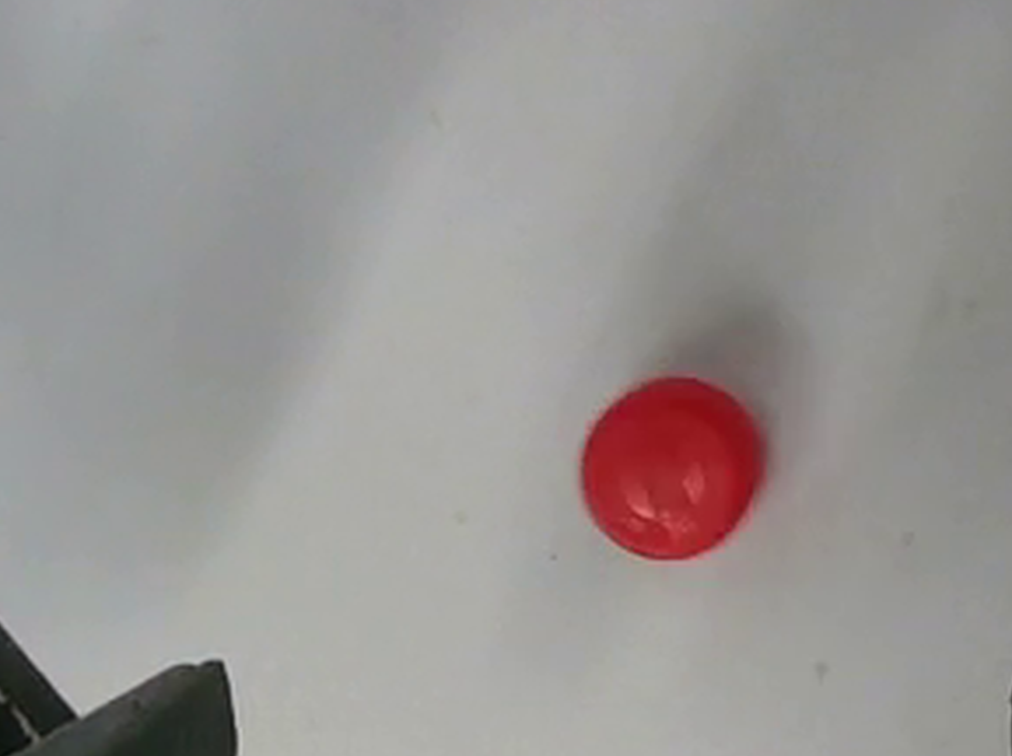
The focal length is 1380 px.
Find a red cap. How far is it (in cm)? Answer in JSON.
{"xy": [670, 460], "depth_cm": 23.5}
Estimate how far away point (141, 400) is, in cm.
31.7
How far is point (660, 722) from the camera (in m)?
0.26
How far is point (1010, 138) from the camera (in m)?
0.22
